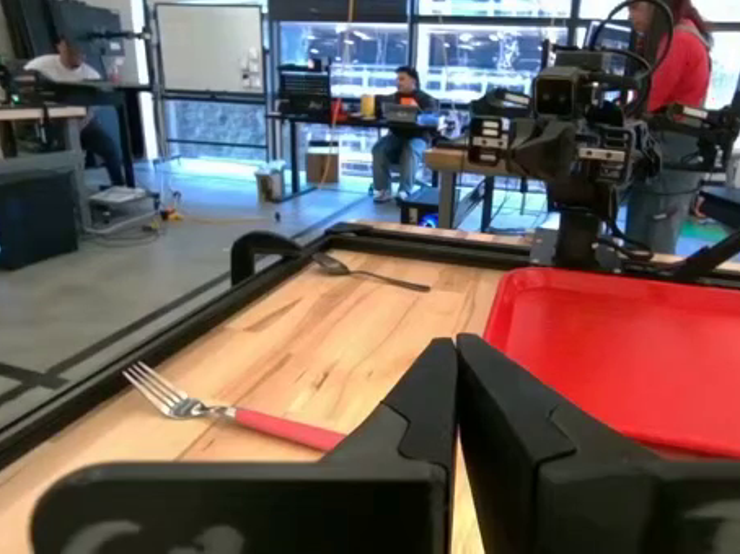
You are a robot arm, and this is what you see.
Q: How would you describe where the fork is, relative to the fingers, on all three gripper axes in mm? Just the number. Use signs: + is right and down and forward.
A: [-183, +187, +248]
